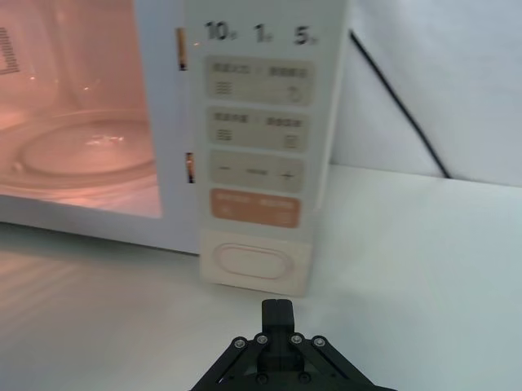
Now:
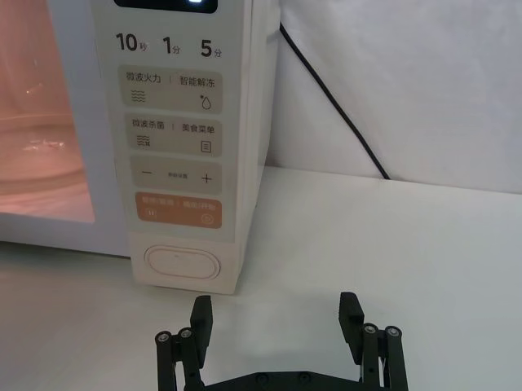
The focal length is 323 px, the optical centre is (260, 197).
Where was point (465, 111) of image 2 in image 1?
out of view
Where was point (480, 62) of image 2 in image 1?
out of view
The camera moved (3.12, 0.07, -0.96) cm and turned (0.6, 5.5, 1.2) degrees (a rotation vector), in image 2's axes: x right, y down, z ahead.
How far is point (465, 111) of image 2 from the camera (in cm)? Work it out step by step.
Match in image 1: out of view, so can't triangulate
Depth by eye ≈ 43.1 cm
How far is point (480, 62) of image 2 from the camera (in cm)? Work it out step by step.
Match in image 1: out of view, so can't triangulate
Depth by eye ≈ 39.7 cm
